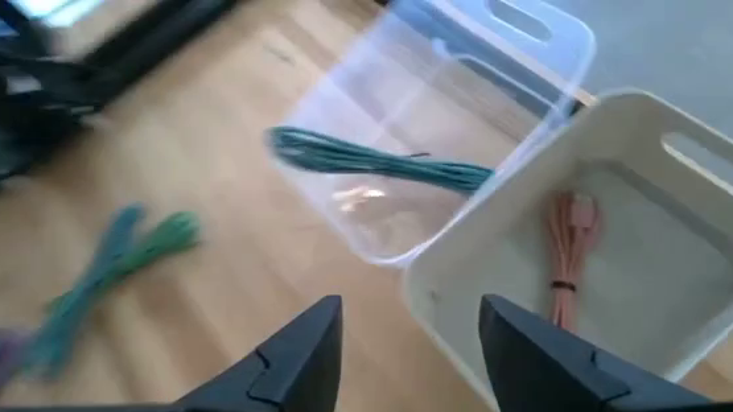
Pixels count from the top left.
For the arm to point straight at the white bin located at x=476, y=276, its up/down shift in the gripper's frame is 3.2 inches down.
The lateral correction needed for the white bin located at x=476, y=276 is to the right.
